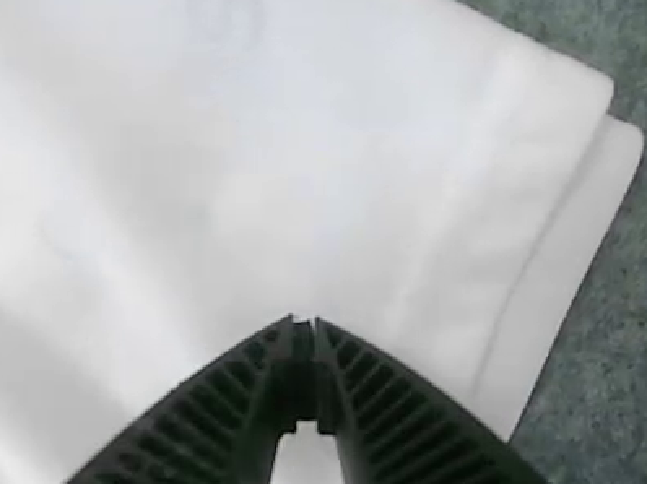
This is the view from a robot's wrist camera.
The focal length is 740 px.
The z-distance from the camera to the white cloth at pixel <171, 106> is 12.7 centimetres.
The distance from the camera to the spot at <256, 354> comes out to 11.9 centimetres.
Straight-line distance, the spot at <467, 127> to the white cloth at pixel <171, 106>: 5.1 centimetres.
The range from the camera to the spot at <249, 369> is 11.3 centimetres.
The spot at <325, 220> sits 12.9 centimetres from the camera.
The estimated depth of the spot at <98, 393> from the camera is 13.0 centimetres.
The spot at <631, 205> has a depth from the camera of 13.4 centimetres.
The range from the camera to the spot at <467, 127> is 12.8 centimetres.
